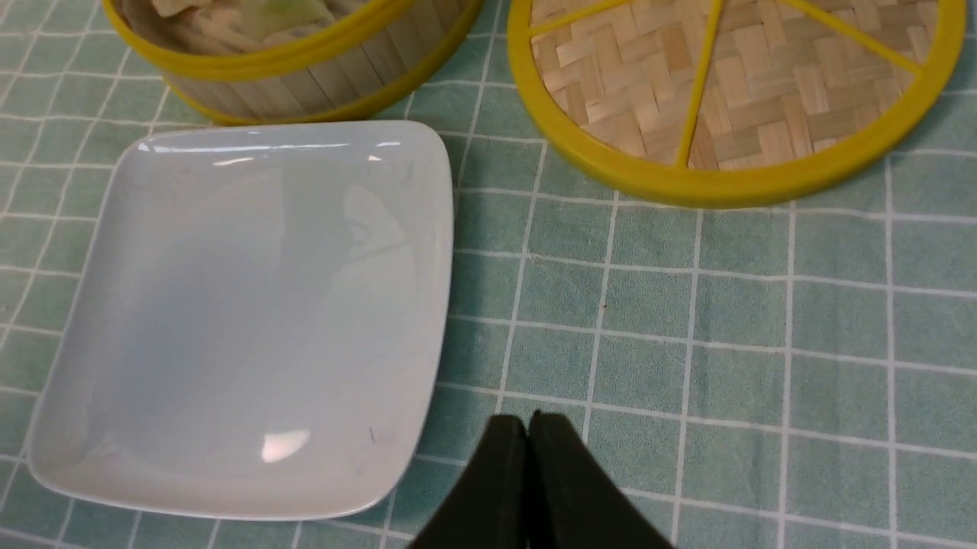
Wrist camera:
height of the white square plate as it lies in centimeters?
2.0 centimeters.
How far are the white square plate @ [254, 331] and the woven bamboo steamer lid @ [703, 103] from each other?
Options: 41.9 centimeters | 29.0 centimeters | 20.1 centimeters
29.0 centimeters
